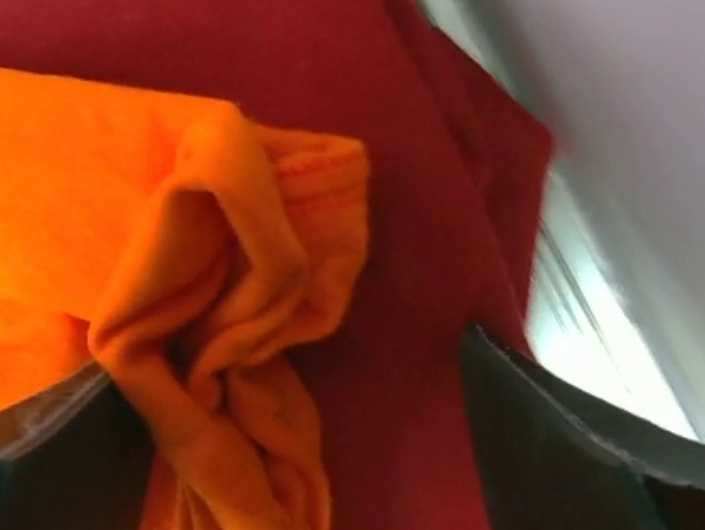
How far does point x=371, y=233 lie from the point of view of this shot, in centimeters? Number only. 15
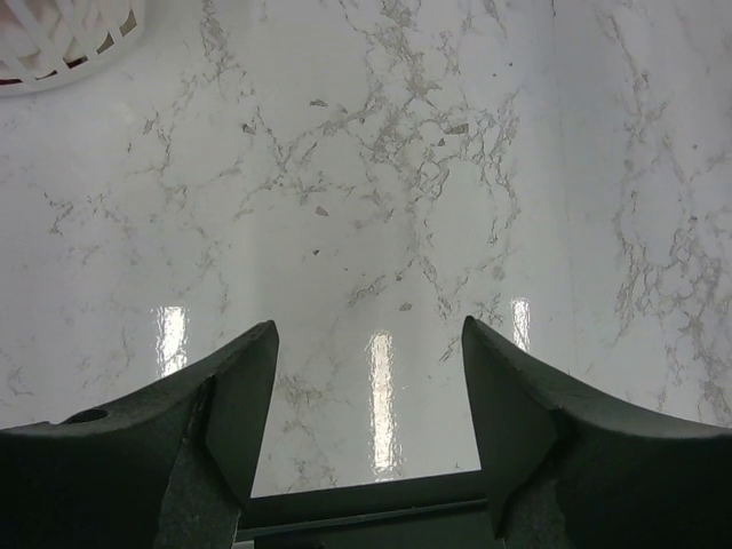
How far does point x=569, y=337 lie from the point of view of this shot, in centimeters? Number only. 41
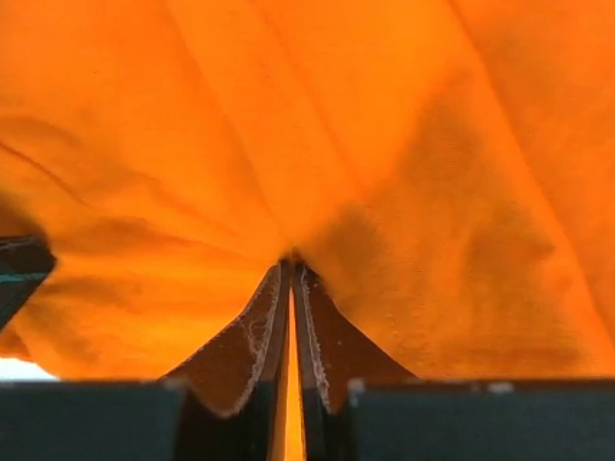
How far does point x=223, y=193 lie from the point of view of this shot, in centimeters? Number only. 14
